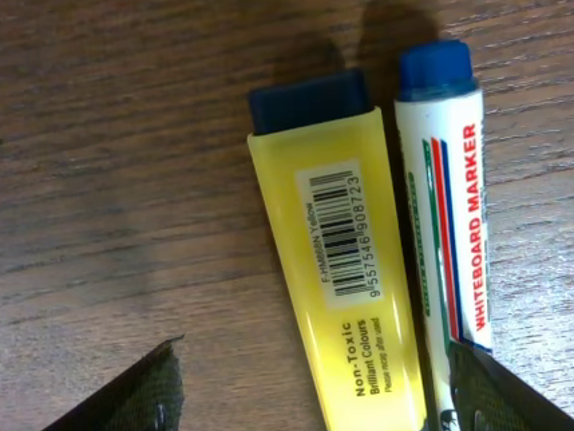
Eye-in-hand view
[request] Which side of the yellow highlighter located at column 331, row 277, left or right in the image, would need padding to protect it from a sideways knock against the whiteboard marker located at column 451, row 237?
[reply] Right
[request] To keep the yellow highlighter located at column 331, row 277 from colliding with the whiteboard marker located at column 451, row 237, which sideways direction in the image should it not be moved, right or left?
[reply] Right
